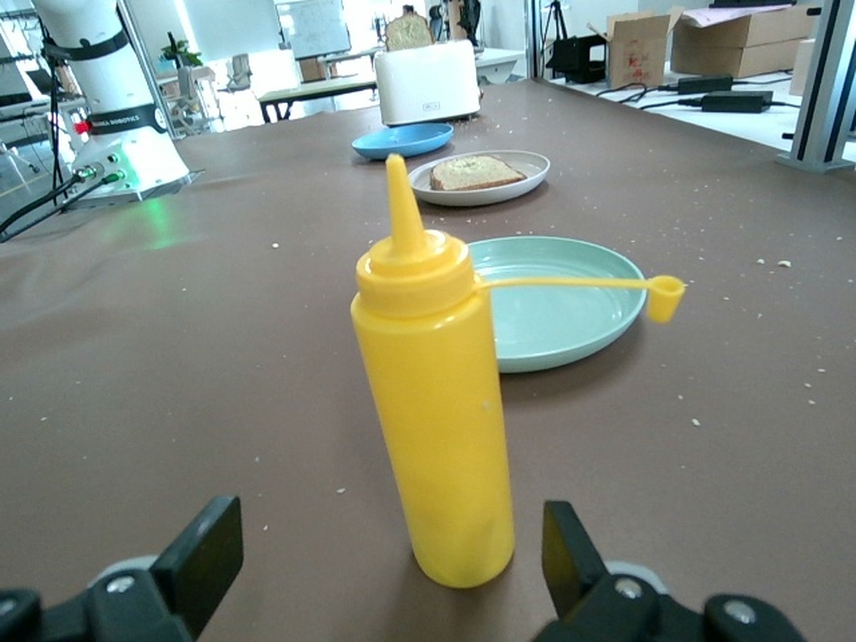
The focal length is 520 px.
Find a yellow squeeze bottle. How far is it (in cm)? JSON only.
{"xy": [420, 308], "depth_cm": 15.6}
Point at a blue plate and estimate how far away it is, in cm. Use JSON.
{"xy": [549, 327], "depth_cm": 38.0}
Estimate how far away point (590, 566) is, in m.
0.114
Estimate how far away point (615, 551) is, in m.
0.231
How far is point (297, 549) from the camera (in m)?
0.255
